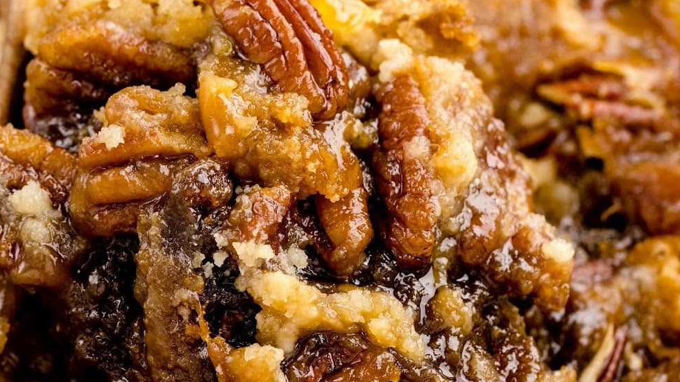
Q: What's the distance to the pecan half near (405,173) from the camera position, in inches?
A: Around 14.5in
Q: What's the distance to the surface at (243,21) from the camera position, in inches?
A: Around 14.5in
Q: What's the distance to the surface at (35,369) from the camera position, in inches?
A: Around 15.4in
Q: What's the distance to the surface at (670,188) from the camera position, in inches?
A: Around 16.2in
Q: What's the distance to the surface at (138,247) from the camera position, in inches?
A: Around 14.8in
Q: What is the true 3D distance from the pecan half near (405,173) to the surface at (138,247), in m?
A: Around 0.045m
